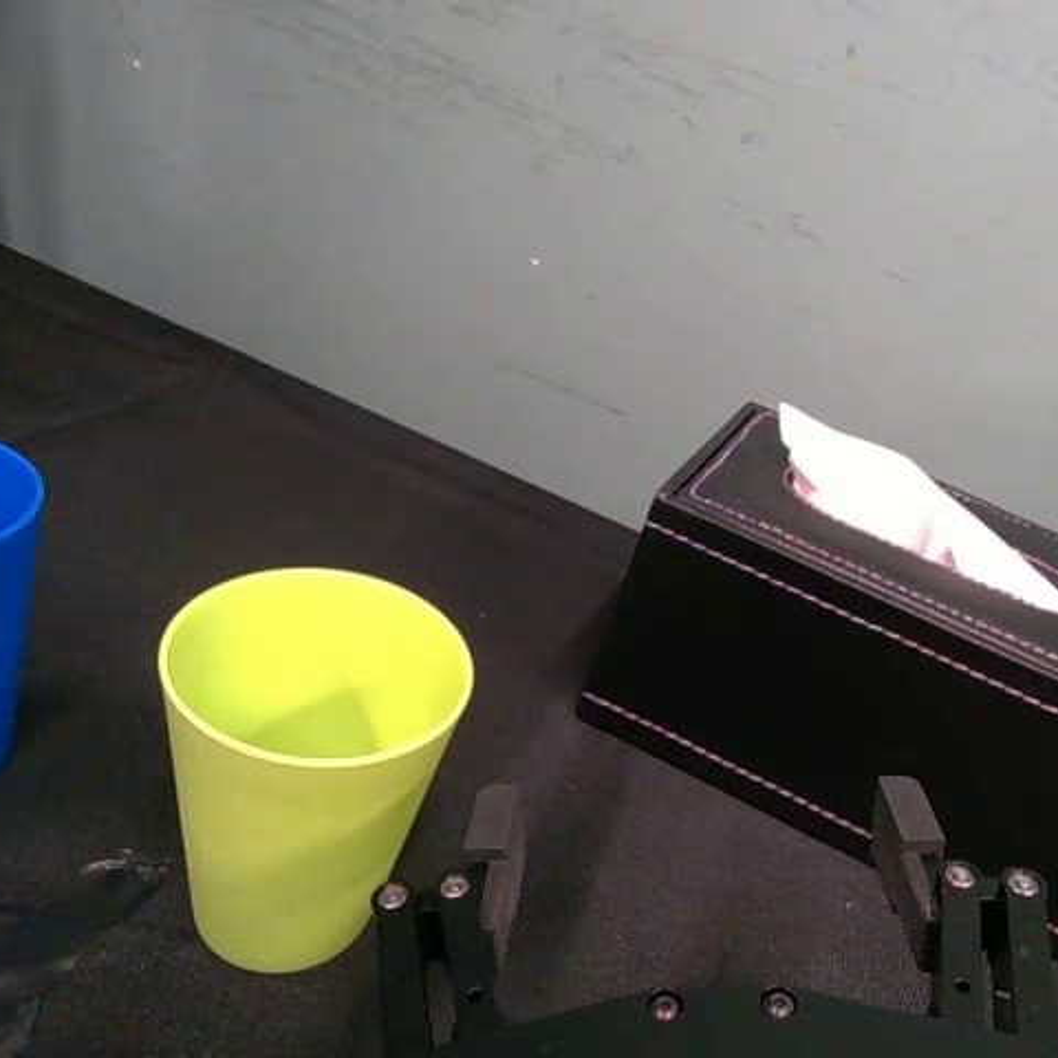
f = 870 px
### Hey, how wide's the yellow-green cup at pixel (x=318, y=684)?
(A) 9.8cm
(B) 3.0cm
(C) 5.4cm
(C)

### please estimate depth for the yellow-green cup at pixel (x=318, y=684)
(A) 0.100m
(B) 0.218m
(B)

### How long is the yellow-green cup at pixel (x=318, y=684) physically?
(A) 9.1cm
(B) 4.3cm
(A)

